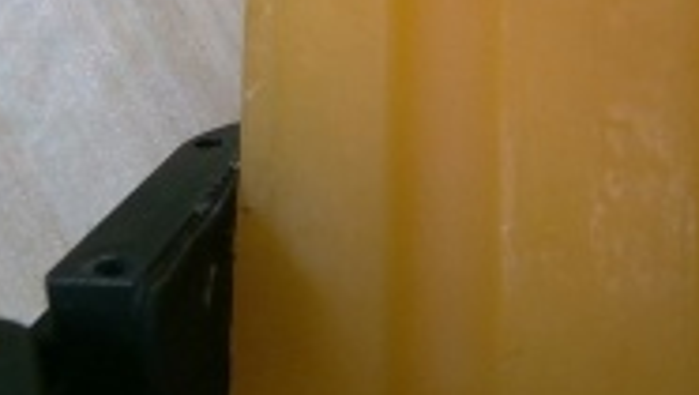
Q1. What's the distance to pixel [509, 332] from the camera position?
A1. 76mm

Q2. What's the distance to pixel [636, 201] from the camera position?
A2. 74mm

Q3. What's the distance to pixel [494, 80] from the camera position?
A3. 76mm

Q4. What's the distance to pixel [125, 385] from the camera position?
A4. 72mm

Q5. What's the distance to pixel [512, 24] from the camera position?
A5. 76mm

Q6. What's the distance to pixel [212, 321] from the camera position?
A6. 80mm

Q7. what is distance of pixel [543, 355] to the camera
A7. 76mm

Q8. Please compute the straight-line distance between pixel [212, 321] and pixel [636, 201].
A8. 41mm

